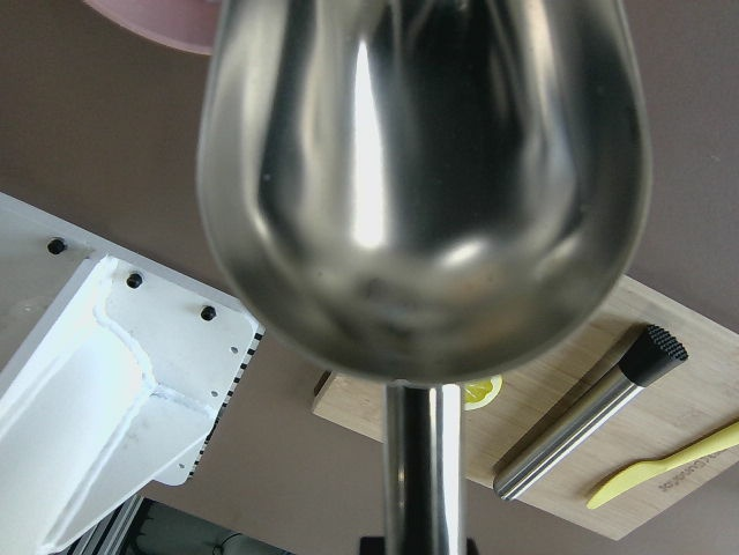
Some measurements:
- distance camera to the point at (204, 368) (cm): 45
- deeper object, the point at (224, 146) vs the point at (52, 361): point at (52, 361)
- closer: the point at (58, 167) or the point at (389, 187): point at (389, 187)
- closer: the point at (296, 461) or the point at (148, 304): point at (148, 304)
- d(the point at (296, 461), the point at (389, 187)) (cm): 46
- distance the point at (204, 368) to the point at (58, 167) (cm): 19
